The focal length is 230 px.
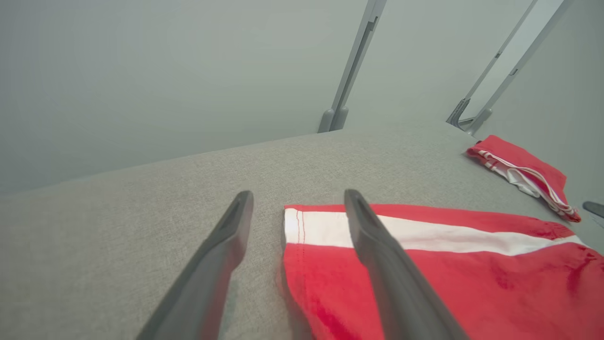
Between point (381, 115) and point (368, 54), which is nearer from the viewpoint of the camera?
point (368, 54)

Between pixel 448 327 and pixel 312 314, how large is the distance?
125mm

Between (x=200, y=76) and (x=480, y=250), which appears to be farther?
(x=200, y=76)

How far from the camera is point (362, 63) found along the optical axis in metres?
0.676

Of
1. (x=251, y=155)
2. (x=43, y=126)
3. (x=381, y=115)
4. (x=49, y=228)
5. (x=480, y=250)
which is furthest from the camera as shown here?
(x=381, y=115)

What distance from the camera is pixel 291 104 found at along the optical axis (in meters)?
0.622

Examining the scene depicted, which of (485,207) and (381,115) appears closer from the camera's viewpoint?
(485,207)

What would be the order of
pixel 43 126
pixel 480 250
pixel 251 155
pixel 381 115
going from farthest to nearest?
pixel 381 115, pixel 43 126, pixel 251 155, pixel 480 250

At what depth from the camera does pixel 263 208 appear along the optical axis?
22.4 cm

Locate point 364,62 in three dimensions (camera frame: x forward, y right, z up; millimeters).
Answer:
(675, 185, 300)

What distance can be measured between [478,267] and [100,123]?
56.4 cm

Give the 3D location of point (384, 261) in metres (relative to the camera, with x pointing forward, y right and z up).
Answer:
(0.070, 0.025, -0.029)

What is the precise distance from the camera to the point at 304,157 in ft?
1.002

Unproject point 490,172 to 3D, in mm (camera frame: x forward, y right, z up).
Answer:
(393, 326, -12)

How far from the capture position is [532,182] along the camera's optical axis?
0.376 m

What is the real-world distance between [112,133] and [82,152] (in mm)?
61

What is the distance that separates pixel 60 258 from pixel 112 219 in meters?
0.040

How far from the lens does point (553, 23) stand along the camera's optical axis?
87.7 centimetres

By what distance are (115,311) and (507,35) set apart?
4.943 ft

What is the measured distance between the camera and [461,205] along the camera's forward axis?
29.3 cm

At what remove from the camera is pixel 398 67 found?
2.513 ft

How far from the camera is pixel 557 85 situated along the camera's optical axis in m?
0.893

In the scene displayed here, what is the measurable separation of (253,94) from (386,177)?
36.3cm
